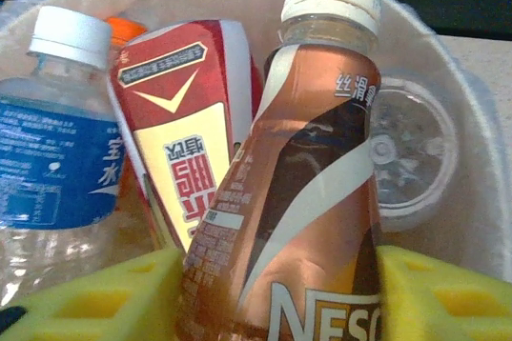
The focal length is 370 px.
Query: In 3D, how far are the fingertips from the brown bottle seen at x=282, y=277?
Result: Approximately 1.7 centimeters
